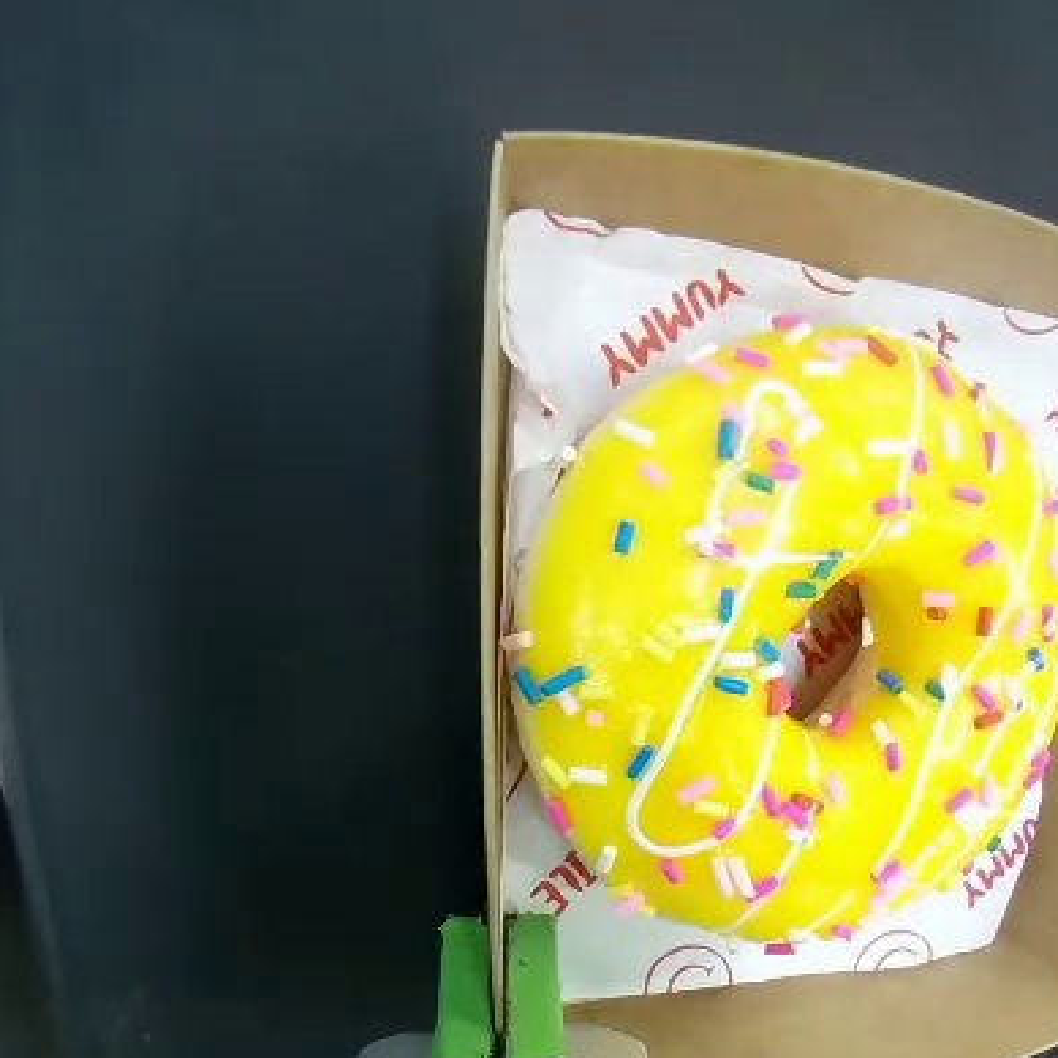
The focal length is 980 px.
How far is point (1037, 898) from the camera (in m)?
0.183
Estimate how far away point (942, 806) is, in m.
0.139
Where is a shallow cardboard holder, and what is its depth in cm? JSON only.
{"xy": [863, 1043], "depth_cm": 16.8}
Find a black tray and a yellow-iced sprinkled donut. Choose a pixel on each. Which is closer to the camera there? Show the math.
Black tray: pixel (167, 322), depth ≈ 14.0 cm
Yellow-iced sprinkled donut: pixel (800, 461), depth ≈ 11.9 cm
Depths: 11.9 < 14.0
Answer: yellow-iced sprinkled donut
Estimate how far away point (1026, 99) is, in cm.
16.1
